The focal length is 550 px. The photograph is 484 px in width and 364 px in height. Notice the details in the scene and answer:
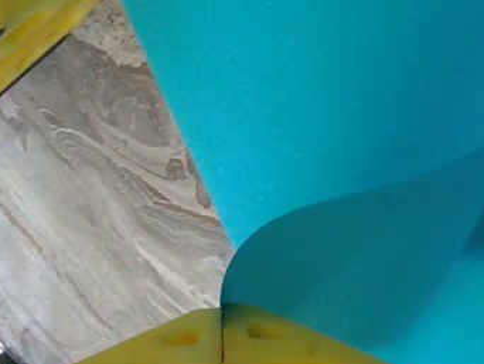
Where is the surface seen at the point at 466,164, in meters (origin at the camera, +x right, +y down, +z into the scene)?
(0.035, -0.003, 0.088)

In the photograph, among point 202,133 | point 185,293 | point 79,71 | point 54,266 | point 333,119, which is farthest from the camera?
point 54,266

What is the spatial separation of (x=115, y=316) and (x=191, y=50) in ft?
0.51

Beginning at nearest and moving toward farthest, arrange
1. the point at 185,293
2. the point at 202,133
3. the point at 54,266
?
the point at 202,133
the point at 185,293
the point at 54,266

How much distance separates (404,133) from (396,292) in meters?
0.03

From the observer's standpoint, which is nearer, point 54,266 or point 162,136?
point 162,136

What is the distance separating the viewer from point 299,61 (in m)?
0.10

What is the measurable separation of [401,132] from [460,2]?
24mm

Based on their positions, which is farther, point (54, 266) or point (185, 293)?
point (54, 266)

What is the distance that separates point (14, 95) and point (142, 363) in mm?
159

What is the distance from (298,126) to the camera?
0.356 feet

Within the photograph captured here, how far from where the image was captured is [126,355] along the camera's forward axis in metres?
0.08

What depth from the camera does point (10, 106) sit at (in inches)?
8.38

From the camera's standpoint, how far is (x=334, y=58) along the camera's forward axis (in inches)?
3.73

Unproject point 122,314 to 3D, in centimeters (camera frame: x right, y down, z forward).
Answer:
(-5.0, 5.5, 23.3)

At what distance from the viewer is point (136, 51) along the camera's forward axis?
13.5 cm

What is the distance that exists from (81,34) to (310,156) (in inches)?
3.10

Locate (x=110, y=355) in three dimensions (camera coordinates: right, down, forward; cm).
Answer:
(-1.8, 2.3, 7.6)

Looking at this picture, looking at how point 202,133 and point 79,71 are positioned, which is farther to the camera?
point 79,71

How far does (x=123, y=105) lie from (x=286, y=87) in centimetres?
6.2

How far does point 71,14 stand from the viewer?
0.12 meters

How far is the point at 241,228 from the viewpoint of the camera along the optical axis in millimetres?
139

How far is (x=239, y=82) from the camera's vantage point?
0.11 m
